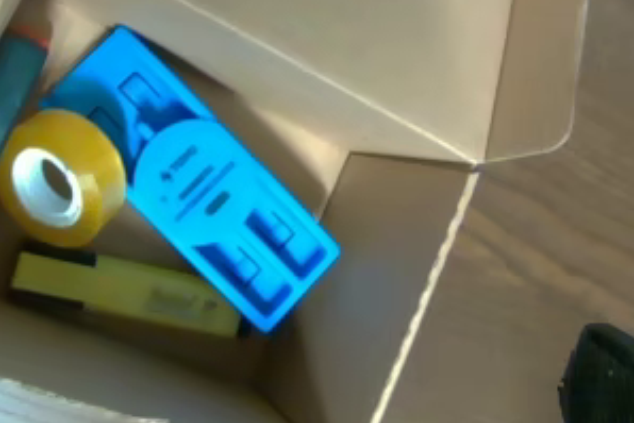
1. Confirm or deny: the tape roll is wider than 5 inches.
no
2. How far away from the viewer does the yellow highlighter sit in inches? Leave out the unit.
11.9
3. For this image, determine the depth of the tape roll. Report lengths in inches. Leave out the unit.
11.1
